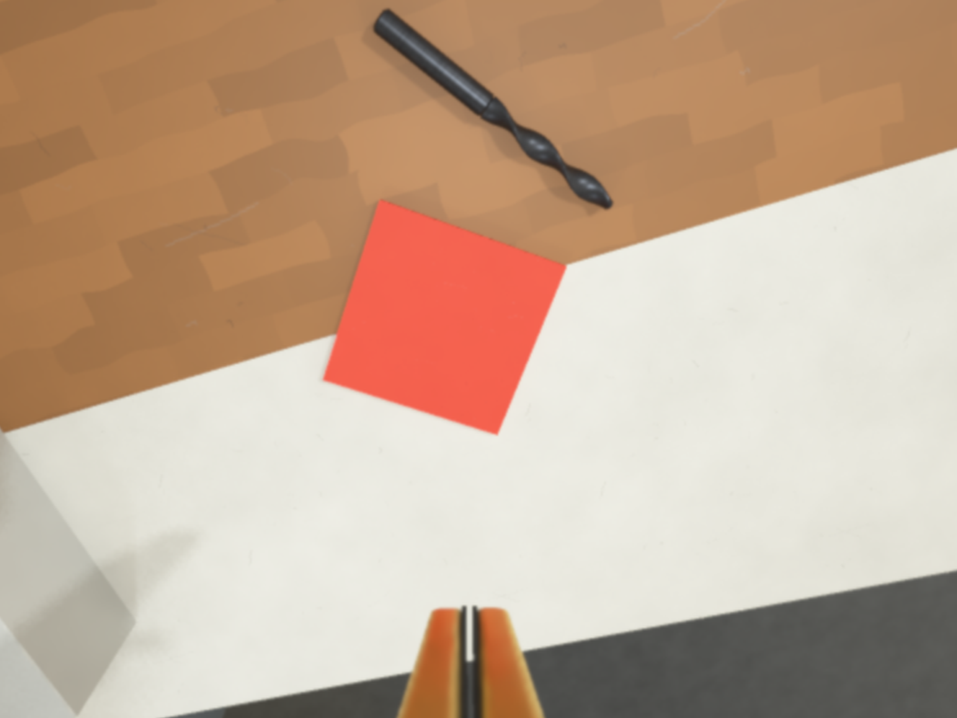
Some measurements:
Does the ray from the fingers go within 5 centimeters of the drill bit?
no
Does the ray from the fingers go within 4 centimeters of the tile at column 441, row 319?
yes
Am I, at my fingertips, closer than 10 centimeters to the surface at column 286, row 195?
no
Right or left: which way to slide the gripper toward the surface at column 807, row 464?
right
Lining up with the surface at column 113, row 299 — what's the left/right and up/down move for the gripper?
left: 15.5 centimeters / up: 2.2 centimeters
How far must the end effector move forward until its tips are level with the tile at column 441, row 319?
16.9 centimeters
